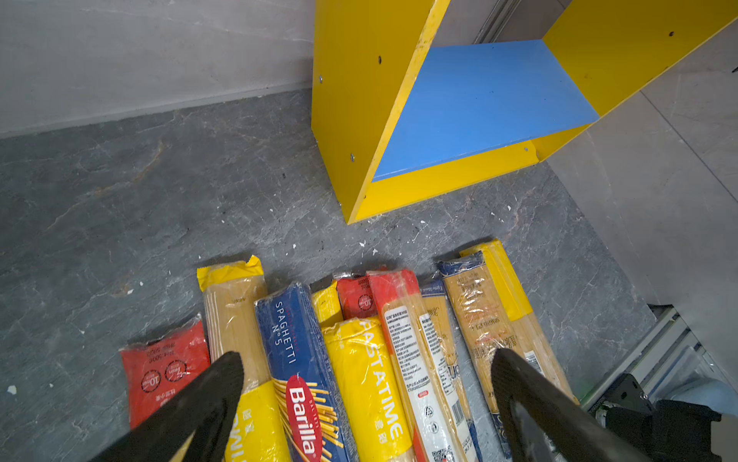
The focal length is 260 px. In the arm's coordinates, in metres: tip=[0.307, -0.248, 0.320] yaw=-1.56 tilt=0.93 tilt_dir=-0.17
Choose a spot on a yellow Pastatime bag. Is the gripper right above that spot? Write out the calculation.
Yellow Pastatime bag: pixel (354, 339)
Where the gripper would land: (321, 355)
Error right in the image ≈ 0.044 m
Error up in the image ≈ 0.018 m
Image right, in the arm's axes = (cos(yaw), sin(yaw)) = (cos(-1.56), sin(-1.56)) = (0.011, -1.000)
Image up, in the arm's axes = (-sin(yaw), cos(yaw)) = (1.000, 0.011)
Move = error right × image right + error up × image up = 0.044 × (0.011, -1.000) + 0.018 × (1.000, 0.011) = (0.018, -0.044) m
Target = tip + move = (0.307, -0.248) + (0.018, -0.044) = (0.325, -0.292) m
Length of the move = √(0.018² + (-0.044)²) = 0.048 m
Lined up (within 0.02 m)? 0.048 ≥ 0.02, so no
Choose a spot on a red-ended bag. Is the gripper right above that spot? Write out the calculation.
Red-ended bag: pixel (165, 363)
Where the gripper would land: (321, 355)
Error right in the image ≈ -0.175 m
Error up in the image ≈ -0.004 m
Image right, in the arm's axes = (cos(yaw), sin(yaw)) = (cos(-1.56), sin(-1.56)) = (0.011, -1.000)
Image up, in the arm's axes = (-sin(yaw), cos(yaw)) = (1.000, 0.011)
Move = error right × image right + error up × image up = -0.175 × (0.011, -1.000) + (-0.004) × (1.000, 0.011) = (-0.006, 0.175) m
Target = tip + move = (0.307, -0.248) + (-0.006, 0.175) = (0.301, -0.073) m
Length of the move = √((-0.006)² + 0.175²) = 0.175 m
Lined up (within 0.02 m)? 0.175 ≥ 0.02, so no
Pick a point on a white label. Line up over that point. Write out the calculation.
White label: pixel (429, 331)
Where the gripper would land: (321, 355)
Error right in the image ≈ 0.146 m
Error up in the image ≈ 0.026 m
Image right, in the arm's axes = (cos(yaw), sin(yaw)) = (cos(-1.56), sin(-1.56)) = (0.011, -1.000)
Image up, in the arm's axes = (-sin(yaw), cos(yaw)) = (1.000, 0.011)
Move = error right × image right + error up × image up = 0.146 × (0.011, -1.000) + 0.026 × (1.000, 0.011) = (0.028, -0.146) m
Target = tip + move = (0.307, -0.248) + (0.028, -0.146) = (0.335, -0.394) m
Length of the move = √(0.028² + (-0.146)²) = 0.149 m
Lined up already (within 0.02 m)? 0.149 ≥ 0.02, so no
